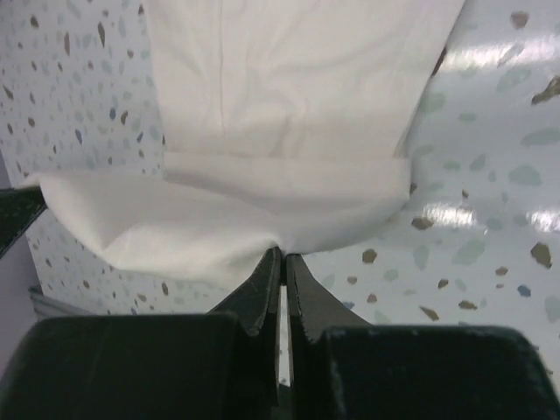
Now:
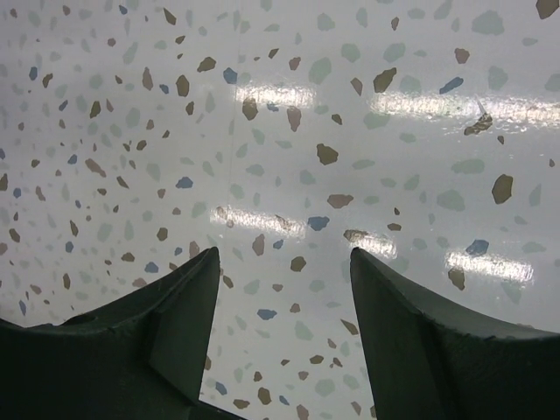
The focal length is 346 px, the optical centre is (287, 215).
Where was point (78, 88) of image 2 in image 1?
[149, 120]
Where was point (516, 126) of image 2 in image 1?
out of view
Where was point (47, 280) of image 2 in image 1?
[149, 289]
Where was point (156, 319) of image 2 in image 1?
on the gripper
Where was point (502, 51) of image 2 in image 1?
out of view
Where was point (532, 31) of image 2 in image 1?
out of view
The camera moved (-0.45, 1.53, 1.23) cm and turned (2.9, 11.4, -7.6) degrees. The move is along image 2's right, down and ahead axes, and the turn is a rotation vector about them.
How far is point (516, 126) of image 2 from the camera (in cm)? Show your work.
In image 1: out of view, so can't triangulate
Estimated depth ≈ 22.8 cm
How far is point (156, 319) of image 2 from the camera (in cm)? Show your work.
In image 1: it moves with the camera, so can't triangulate
Estimated depth ≈ 7.8 cm
